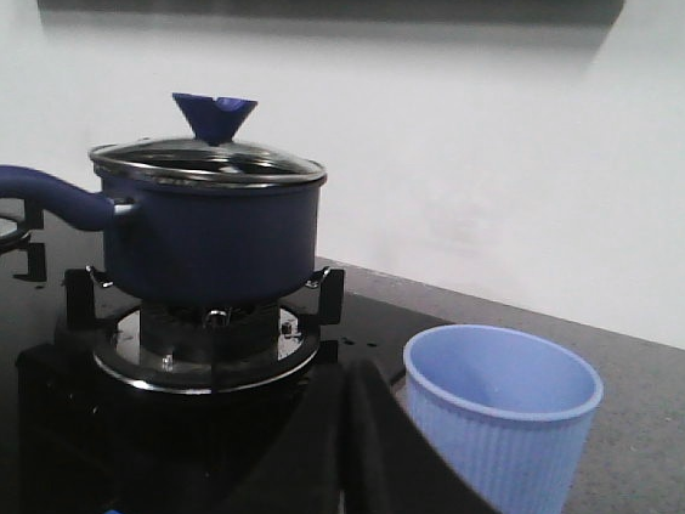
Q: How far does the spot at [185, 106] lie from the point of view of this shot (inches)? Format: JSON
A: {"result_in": 16.4}
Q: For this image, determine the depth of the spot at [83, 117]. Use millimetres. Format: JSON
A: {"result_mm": 945}
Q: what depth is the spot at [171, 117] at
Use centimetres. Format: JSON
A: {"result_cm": 83.6}
